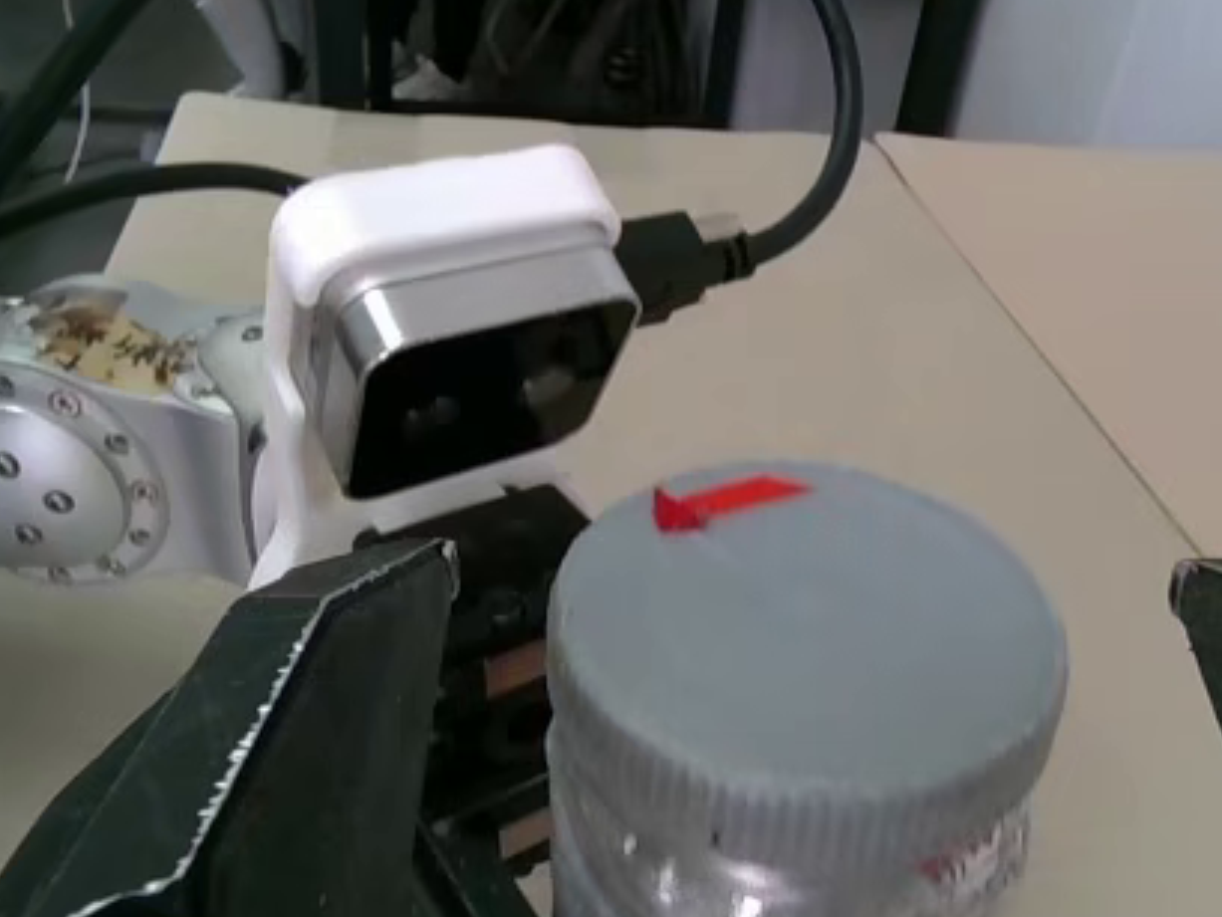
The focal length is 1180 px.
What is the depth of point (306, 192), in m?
0.146
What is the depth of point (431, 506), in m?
0.185
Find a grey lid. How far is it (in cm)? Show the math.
Position in the image: (811, 682)
Endpoints: (552, 616), (1055, 716)
Size in the image = √((1055 − 552)² + (716 − 616)²) = 513 px
Real size ≈ 4.6 cm
Depth = focal length × real size / size in the image = 1180 × 4.6 / 513 = 10.6 cm
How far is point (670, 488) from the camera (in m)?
0.127
